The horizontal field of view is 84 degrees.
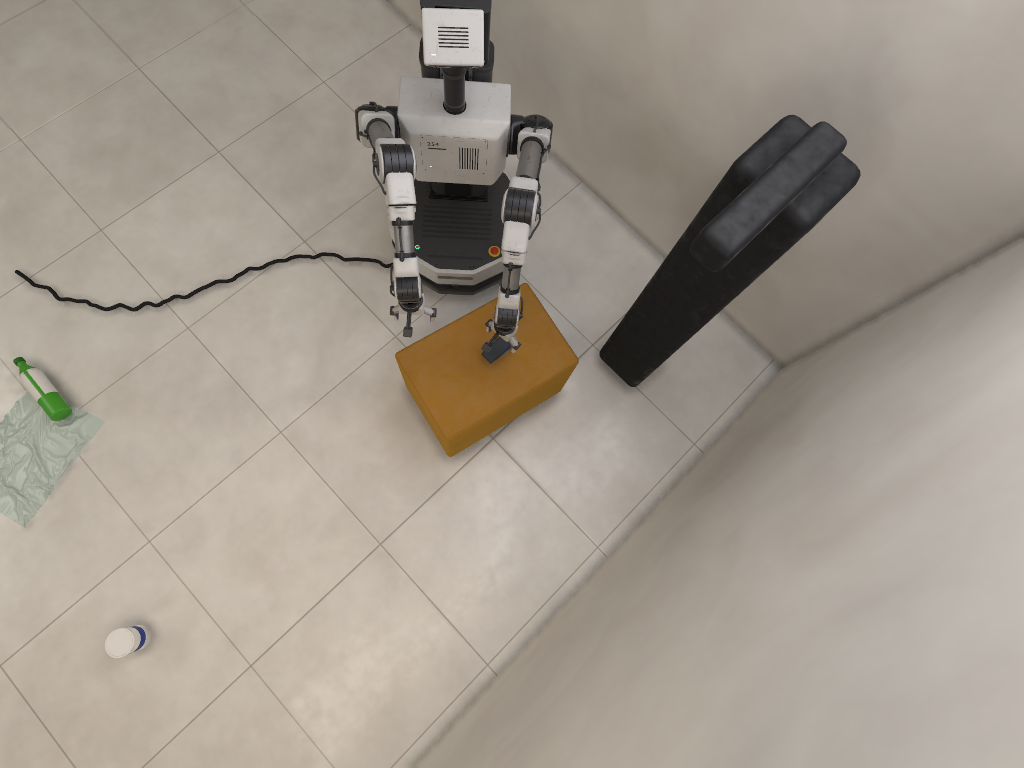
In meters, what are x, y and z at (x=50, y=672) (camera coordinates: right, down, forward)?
(-1.612, 1.007, 1.998)

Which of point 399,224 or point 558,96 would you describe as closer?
point 399,224

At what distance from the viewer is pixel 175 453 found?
2226 mm

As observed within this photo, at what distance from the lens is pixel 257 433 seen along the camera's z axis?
7.453 feet

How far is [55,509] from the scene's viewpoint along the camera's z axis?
2138 millimetres

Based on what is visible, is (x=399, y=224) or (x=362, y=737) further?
(x=362, y=737)

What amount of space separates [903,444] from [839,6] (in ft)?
3.583

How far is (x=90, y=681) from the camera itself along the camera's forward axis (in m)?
2.000

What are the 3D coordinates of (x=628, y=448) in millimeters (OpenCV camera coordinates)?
(484, 268, 2377)

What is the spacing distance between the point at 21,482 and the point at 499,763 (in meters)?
2.051

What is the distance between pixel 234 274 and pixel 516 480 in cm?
148.2

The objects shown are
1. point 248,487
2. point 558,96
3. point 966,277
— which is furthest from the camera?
point 558,96

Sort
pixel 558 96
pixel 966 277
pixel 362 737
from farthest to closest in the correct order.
pixel 558 96
pixel 362 737
pixel 966 277

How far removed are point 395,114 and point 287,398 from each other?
3.939 ft

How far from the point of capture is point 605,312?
8.308 feet

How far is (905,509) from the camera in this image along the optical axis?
0.874 m

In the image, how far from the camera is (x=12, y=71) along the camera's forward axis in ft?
8.576

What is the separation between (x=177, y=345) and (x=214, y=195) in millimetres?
705

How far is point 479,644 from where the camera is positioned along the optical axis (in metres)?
2.132

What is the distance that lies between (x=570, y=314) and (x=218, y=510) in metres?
1.622

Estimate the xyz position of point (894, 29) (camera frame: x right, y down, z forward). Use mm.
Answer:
(898, -833, 1344)

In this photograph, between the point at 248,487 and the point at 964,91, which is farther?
the point at 248,487

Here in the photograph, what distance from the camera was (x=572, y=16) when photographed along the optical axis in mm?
2050
